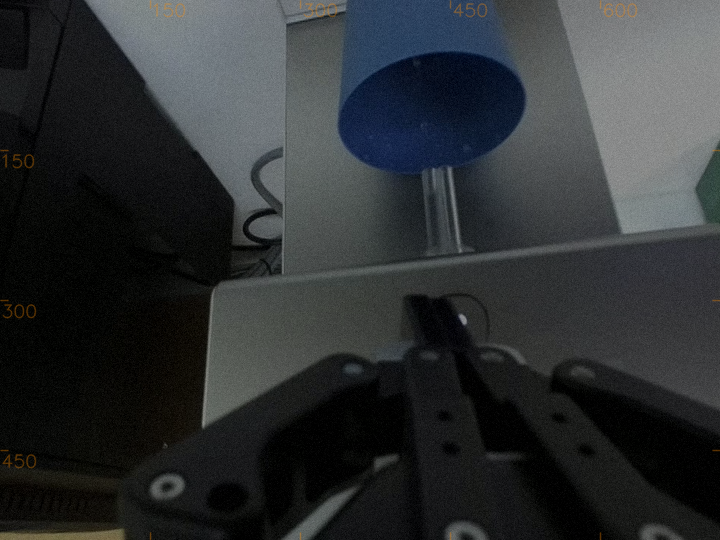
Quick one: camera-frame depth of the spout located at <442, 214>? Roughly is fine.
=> Its depth is about 24 centimetres.
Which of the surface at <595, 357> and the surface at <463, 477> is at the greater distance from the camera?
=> The surface at <595, 357>, by depth.
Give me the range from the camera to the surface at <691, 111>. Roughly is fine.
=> Estimated at 53 centimetres.
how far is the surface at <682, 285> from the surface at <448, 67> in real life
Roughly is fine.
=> That's roughly 17 centimetres.
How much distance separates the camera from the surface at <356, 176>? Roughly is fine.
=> Around 33 centimetres.
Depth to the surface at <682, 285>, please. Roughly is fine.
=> I'd say 18 centimetres.
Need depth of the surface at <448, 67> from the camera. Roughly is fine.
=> Its depth is about 29 centimetres.
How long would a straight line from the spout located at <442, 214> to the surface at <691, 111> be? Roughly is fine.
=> I get 41 centimetres.
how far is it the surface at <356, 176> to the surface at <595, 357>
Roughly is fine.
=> Close to 19 centimetres.
